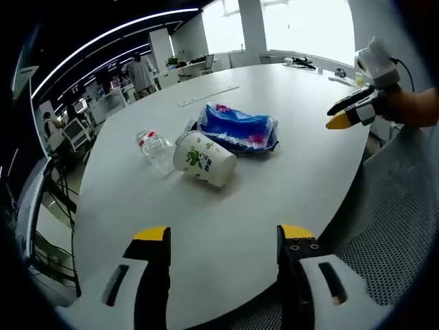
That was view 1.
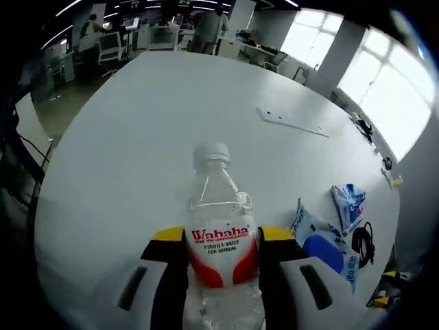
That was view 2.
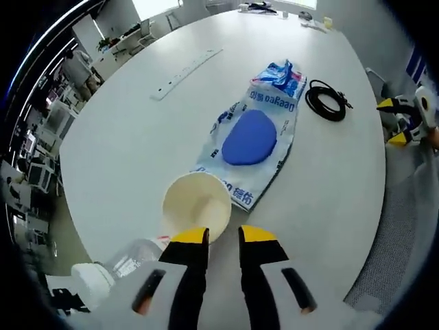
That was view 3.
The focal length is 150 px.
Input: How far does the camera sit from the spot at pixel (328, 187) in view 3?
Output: approx. 18.9 centimeters
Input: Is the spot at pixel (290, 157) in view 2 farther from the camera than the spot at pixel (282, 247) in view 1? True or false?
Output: true
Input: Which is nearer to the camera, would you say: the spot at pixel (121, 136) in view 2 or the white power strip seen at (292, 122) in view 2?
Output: the spot at pixel (121, 136) in view 2
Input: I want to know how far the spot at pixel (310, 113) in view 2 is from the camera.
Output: approx. 46.9 centimeters
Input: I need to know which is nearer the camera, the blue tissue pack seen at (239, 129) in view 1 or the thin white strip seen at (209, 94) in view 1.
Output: the blue tissue pack
